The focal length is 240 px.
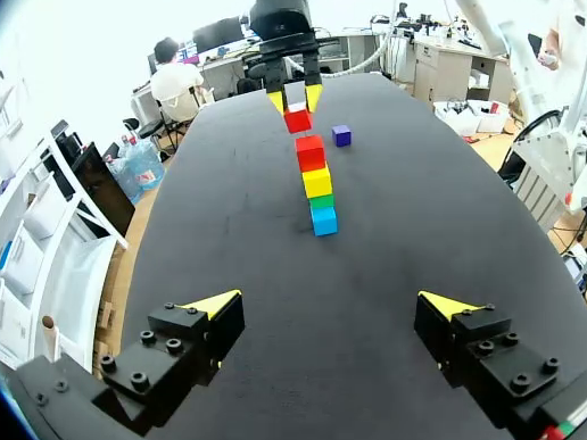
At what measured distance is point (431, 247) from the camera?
275 mm

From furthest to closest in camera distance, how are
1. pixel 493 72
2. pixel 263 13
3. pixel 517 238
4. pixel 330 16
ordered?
pixel 330 16 > pixel 493 72 > pixel 517 238 > pixel 263 13

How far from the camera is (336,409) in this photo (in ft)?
0.596

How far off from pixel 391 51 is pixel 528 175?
235.9 cm

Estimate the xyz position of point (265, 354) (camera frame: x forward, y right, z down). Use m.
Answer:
(0.235, -0.035, 0.148)

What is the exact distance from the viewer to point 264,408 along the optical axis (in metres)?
0.194

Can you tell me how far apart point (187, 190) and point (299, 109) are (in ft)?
0.960

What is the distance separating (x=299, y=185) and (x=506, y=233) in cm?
34.7

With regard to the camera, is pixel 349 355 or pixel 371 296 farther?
pixel 371 296

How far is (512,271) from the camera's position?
8.48 inches

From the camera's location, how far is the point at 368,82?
27.00 inches

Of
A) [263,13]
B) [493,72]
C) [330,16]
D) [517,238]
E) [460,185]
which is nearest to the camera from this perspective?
[263,13]

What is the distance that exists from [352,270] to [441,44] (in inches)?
87.36

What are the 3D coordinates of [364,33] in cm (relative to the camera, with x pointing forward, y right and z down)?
(193.3, 69.3, -202.6)

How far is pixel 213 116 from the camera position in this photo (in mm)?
699

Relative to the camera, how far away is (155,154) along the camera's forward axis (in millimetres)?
1865

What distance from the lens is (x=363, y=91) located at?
63.0 centimetres

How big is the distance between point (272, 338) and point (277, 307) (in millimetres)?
38

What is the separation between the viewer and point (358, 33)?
194.0 centimetres

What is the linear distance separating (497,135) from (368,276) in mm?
2457

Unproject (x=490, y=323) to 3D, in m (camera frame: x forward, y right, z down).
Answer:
(0.054, 0.064, 0.037)

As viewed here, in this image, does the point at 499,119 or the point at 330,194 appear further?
the point at 499,119
